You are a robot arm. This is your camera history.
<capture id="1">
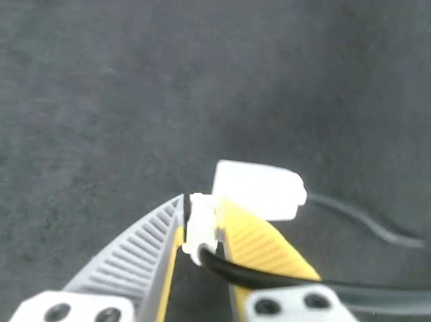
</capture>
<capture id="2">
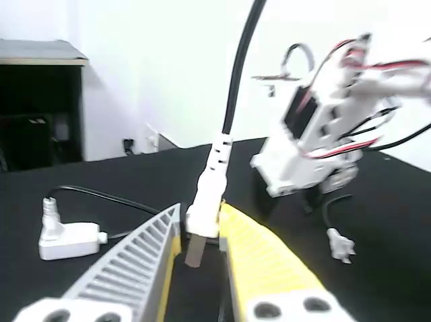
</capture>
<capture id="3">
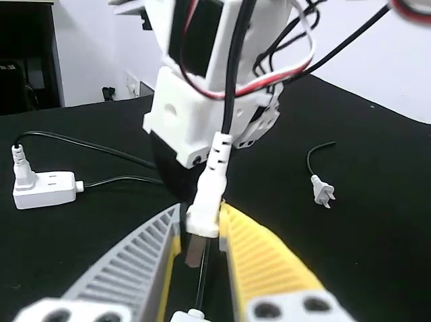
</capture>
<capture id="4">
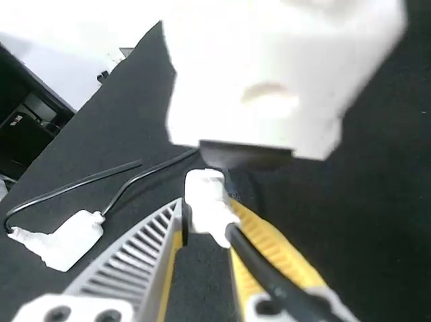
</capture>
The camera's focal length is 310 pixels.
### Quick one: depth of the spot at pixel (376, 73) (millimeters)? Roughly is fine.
246 millimetres.

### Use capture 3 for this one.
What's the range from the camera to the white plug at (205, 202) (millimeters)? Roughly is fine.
126 millimetres.

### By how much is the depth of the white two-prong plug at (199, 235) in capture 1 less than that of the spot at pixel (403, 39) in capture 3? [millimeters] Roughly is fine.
491 millimetres.

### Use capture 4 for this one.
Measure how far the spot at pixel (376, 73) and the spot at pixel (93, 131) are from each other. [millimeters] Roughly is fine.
307 millimetres.

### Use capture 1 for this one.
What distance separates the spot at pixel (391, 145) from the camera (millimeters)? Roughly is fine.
217 millimetres.

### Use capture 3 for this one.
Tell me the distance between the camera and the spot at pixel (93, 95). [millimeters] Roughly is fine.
1527 millimetres.

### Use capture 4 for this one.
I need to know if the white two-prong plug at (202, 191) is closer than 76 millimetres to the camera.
Nope.

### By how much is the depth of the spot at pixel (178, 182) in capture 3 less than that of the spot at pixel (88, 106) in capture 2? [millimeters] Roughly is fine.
1300 millimetres.

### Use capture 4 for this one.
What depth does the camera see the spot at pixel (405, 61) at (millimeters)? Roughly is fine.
240 millimetres.

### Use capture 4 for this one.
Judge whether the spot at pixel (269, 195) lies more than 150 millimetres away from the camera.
Yep.

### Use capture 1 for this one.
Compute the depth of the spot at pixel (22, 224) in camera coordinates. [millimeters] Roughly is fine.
174 millimetres.

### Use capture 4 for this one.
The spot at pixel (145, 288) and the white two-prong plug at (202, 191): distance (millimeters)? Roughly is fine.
48 millimetres.

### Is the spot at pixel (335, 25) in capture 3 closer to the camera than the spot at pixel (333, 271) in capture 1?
Nope.

